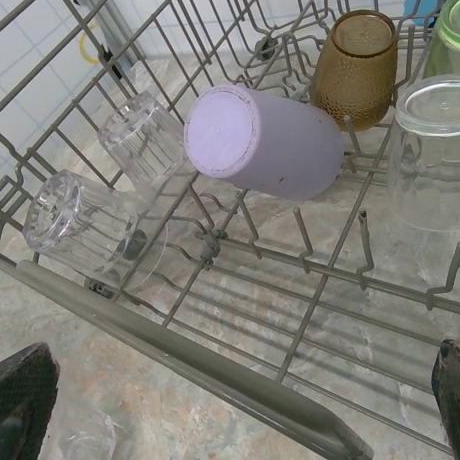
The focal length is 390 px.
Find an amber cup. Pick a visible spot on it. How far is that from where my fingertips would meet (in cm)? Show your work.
Where the fingertips would meet: at (244, 363), depth: about 9.5 cm
Amber cup: at (355, 75), depth: about 30.1 cm
Forward = object depth - fingertip depth = 30.1 - 9.5 = 20.6 cm
Right of the fingertips: about 9.0 cm
Down from the fingertips: about -14.7 cm
Distance = sqrt(forward^2 + right^2 + down^2) = sqrt(20.6^2 + 9.0^2 + (-14.7)^2) = 26.9 cm
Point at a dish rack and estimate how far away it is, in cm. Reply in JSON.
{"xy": [333, 289], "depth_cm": 32.0}
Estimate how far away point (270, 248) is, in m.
0.369
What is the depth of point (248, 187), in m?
0.274
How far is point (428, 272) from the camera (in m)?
0.299
